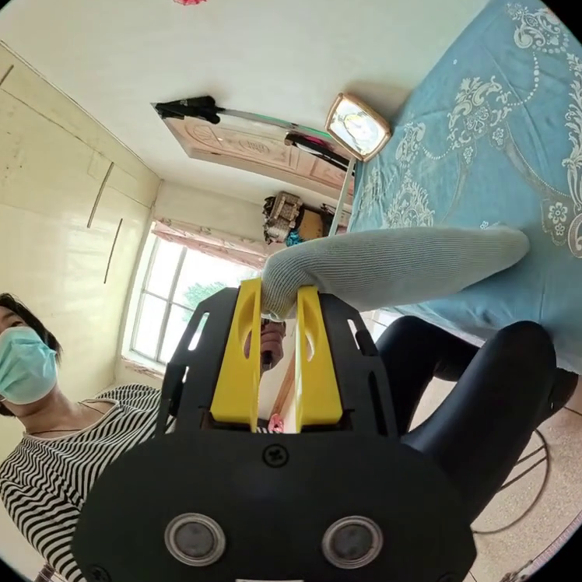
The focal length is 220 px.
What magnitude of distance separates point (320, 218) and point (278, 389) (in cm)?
324.5

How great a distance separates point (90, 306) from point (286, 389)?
12.864 ft

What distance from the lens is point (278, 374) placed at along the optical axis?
4054 mm

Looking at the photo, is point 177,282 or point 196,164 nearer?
point 196,164

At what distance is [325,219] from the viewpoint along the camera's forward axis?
308.0cm

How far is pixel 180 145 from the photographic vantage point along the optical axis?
2.13 metres

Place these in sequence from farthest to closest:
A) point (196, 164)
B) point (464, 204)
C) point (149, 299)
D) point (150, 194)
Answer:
point (149, 299), point (150, 194), point (196, 164), point (464, 204)

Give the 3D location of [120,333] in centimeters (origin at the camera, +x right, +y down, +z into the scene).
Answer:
(-362.1, 91.9, 371.4)

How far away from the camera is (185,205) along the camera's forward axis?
3630mm

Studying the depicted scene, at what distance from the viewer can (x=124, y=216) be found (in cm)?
290.0

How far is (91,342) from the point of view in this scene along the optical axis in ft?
9.21

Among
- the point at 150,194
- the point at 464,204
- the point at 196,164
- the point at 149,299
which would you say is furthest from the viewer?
the point at 149,299

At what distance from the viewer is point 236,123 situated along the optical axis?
155.5 cm

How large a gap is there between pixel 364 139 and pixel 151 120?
2210 millimetres

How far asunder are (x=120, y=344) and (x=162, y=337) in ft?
3.29

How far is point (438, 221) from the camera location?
0.55 metres

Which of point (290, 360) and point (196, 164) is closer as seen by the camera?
point (196, 164)

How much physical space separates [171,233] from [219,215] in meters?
1.00

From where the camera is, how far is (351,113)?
1064 mm

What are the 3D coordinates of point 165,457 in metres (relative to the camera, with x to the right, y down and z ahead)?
(-0.031, 0.043, 0.040)

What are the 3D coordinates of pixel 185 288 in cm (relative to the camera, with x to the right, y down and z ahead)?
(-205.9, -5.4, 395.1)

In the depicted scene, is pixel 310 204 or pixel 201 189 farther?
pixel 201 189

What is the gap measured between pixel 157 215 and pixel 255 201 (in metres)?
1.98
